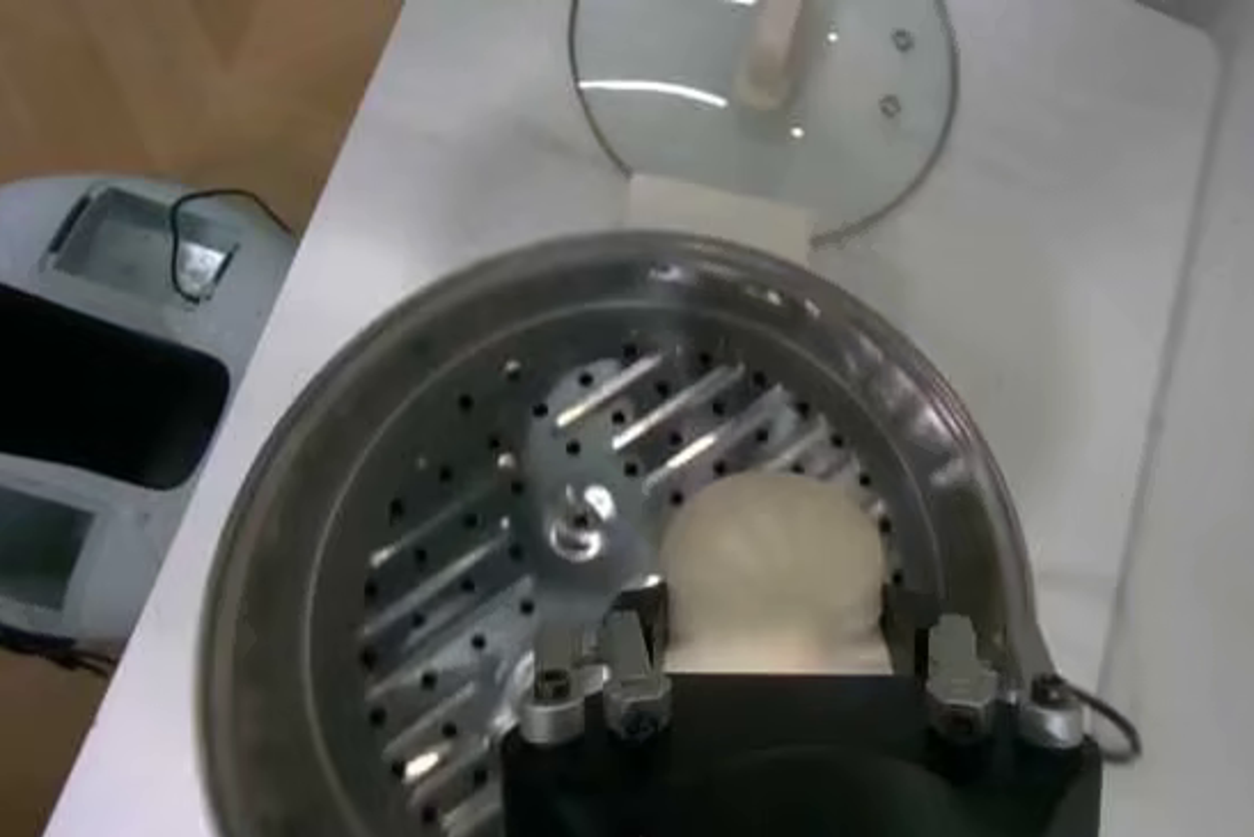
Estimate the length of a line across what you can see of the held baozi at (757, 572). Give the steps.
True size ≈ 6.8 cm
Edges: (665, 572), (886, 572)
Apparent size = 886 − 665 = 221 px
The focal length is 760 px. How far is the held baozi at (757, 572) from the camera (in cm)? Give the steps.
Distance from the camera = focal length × true size ÷ apparent size = 760 × 6.8 ÷ 221 = 23.4 cm
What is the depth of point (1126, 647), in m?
0.53
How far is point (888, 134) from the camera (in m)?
0.56
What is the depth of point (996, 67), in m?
0.59
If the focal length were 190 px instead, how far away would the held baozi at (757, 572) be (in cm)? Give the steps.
Distance from the camera = focal length × true size ÷ apparent size = 190 × 6.8 ÷ 221 = 5.8 cm
